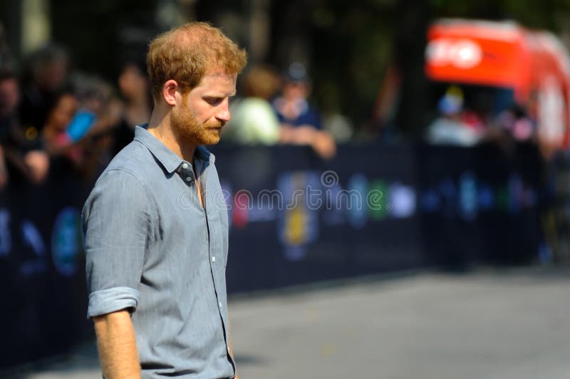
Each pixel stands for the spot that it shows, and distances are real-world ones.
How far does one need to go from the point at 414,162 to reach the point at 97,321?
834 inches

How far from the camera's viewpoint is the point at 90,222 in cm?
653

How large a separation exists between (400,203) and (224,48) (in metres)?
20.4

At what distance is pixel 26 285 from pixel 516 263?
16750mm

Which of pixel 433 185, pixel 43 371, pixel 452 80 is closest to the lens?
pixel 43 371

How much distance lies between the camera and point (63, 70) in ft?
58.4

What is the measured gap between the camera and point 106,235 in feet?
21.2

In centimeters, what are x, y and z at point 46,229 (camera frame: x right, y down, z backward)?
(-166, 28, -1650)

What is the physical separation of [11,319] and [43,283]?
3.33 feet

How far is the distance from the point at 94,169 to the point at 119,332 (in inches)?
458

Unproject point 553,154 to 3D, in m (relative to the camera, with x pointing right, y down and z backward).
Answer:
(3.89, -0.50, -34.34)

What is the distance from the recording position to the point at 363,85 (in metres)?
72.2

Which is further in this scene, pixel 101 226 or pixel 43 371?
pixel 43 371

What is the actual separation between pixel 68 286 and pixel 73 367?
0.94 m

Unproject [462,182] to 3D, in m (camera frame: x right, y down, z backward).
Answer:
(2.20, -0.08, -29.45)

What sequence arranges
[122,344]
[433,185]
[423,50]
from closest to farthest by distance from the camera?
1. [122,344]
2. [433,185]
3. [423,50]

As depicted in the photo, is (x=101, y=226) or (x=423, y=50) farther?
(x=423, y=50)

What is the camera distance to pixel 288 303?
23219mm

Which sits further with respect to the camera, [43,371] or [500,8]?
[500,8]

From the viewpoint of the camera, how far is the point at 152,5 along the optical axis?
49594 mm

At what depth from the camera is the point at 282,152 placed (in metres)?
23.5

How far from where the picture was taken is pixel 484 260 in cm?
3062

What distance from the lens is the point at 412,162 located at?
27547 millimetres
